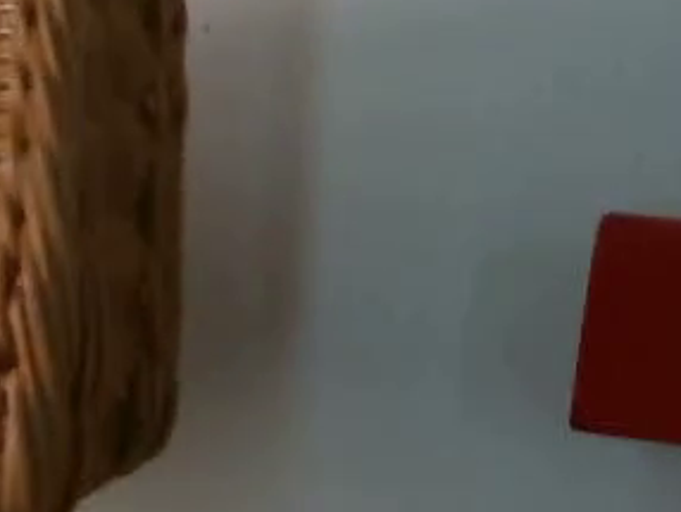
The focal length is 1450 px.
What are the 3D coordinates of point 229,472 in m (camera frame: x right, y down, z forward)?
(-0.032, 0.063, 0.426)

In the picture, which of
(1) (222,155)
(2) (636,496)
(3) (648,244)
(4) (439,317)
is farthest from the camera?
(1) (222,155)

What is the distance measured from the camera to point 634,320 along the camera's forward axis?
32.5 cm

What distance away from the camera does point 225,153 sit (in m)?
0.451

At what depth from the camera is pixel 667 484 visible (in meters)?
0.361

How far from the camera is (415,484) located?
15.57 inches

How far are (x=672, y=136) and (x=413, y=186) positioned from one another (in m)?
0.077

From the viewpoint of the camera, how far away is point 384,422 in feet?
1.327

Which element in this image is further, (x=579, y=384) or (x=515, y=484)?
(x=515, y=484)

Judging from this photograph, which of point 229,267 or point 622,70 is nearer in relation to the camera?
point 622,70

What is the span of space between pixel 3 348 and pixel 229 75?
0.593ft

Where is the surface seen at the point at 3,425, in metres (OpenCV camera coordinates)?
(-0.066, 0.033, 0.293)

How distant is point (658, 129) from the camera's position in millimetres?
383

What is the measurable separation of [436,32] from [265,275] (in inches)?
3.46

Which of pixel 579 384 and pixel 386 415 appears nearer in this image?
pixel 579 384

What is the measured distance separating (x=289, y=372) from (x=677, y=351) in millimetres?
139

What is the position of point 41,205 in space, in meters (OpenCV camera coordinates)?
(-0.060, -0.010, 0.299)

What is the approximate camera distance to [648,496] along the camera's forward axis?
362mm

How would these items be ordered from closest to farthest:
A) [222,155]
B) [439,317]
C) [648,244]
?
[648,244]
[439,317]
[222,155]

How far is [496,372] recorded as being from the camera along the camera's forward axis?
0.391 metres

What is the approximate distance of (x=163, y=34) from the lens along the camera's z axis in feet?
1.213

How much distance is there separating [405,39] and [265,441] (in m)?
0.125

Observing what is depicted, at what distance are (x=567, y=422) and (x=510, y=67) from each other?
103 mm
